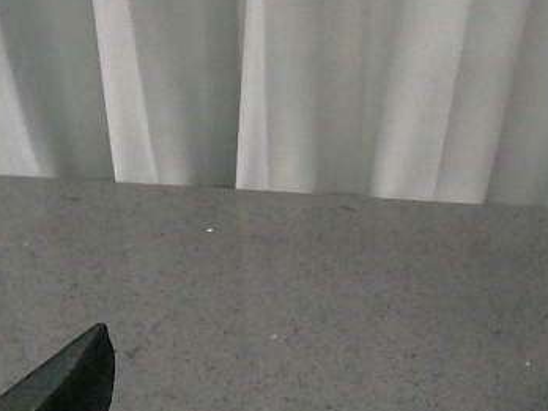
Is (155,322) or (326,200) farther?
(326,200)

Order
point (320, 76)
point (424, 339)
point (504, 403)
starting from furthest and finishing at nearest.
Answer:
point (320, 76) → point (424, 339) → point (504, 403)

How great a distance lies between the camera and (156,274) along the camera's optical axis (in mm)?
550

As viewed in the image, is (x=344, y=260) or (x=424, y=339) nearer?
(x=424, y=339)

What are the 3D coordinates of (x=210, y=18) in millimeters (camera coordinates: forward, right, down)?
(615, -61, -181)

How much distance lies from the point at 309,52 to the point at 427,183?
0.185 metres

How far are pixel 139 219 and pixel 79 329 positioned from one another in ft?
0.532

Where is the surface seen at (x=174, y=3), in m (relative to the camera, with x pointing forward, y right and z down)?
(0.587, -0.091, -0.185)

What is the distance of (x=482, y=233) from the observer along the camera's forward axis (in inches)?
23.89

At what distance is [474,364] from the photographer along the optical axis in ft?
1.490

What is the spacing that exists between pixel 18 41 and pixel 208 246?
0.267m

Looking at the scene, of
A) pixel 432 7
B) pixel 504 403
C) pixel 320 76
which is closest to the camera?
pixel 504 403

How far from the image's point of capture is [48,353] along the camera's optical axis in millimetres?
466

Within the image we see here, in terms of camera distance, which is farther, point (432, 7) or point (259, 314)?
point (432, 7)

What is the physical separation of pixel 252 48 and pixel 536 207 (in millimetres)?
348

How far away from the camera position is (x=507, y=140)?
0.631m

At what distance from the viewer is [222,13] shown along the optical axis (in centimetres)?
61.1

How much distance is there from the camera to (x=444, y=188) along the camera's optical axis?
65.4 cm

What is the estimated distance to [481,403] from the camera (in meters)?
0.421

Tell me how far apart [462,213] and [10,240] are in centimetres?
44.3

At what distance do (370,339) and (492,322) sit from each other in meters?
0.104

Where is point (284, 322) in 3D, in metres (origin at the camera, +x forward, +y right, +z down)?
(0.496, 0.008, 0.092)

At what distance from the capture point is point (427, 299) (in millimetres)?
520
